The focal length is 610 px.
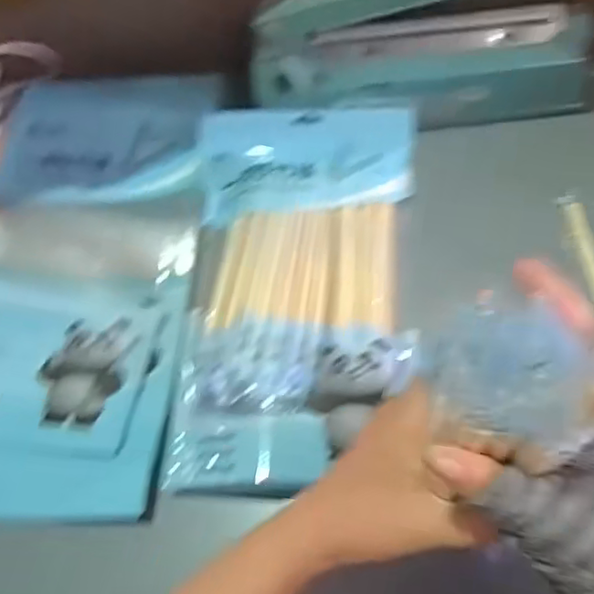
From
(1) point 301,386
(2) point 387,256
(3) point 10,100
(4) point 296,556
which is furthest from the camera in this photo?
(3) point 10,100

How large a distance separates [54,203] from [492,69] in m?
0.418

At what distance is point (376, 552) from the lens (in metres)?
0.303

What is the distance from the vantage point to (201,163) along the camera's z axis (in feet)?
1.855

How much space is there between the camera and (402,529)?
0.975 ft

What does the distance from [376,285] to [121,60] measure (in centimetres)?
40.7

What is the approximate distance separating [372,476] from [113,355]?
0.276 metres

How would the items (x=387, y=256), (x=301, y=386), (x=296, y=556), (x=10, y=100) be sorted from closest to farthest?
(x=296, y=556), (x=301, y=386), (x=387, y=256), (x=10, y=100)

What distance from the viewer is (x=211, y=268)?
516mm

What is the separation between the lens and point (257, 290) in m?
0.482

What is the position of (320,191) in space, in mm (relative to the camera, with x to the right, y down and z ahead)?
(23, -89, 516)

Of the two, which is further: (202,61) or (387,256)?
(202,61)

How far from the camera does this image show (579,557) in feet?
0.759

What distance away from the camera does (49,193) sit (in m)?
0.600

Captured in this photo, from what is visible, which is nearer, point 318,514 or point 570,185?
point 318,514

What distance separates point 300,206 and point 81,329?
0.207 meters

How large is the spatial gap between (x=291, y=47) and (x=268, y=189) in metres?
0.121

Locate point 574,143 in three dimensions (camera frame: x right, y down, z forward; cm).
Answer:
(25.9, -14.1, 53.6)

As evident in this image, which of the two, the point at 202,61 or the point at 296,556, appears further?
the point at 202,61

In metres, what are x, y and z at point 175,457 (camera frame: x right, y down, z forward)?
(-0.083, 0.115, 0.449)

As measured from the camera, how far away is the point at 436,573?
428 millimetres

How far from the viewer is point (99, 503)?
46.6 cm

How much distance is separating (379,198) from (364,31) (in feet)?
0.468
